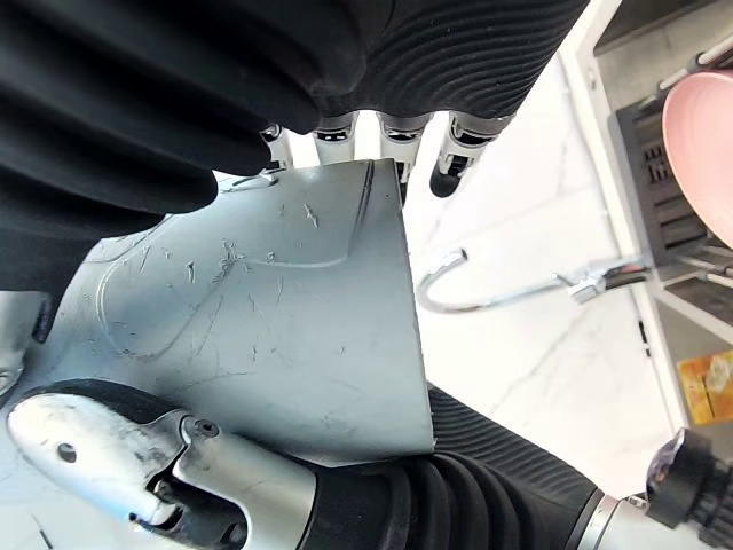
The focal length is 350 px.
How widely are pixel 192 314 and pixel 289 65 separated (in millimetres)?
128

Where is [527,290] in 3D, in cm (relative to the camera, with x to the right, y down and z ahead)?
(31.6, 0.3, 65.1)

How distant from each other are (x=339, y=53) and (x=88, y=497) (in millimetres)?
176

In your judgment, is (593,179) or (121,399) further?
(593,179)

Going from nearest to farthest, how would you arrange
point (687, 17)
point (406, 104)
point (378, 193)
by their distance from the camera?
1. point (406, 104)
2. point (378, 193)
3. point (687, 17)

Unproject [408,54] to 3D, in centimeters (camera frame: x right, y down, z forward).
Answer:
(1.1, -5.0, 7.4)

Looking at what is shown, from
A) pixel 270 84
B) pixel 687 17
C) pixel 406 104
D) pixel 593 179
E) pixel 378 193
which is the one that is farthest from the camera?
pixel 593 179

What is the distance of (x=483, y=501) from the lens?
0.536 feet

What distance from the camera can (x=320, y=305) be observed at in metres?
0.149

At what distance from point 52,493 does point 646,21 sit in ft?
1.877

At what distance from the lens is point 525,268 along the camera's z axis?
64.5cm

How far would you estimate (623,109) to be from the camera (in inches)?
16.16

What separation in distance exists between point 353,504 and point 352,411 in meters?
0.036

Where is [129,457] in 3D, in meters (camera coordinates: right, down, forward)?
(-0.087, 0.064, 0.131)

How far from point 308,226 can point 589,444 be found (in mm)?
801

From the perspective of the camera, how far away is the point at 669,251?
43.0 centimetres

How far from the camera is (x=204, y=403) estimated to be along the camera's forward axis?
158 millimetres

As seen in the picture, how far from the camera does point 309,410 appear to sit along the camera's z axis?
0.504 feet

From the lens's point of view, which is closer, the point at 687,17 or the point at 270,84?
the point at 270,84

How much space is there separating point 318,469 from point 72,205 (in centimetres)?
13.2

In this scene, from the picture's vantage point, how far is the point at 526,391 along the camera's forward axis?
707mm

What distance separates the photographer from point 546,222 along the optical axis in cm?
61.4

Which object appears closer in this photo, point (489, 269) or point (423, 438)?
point (423, 438)
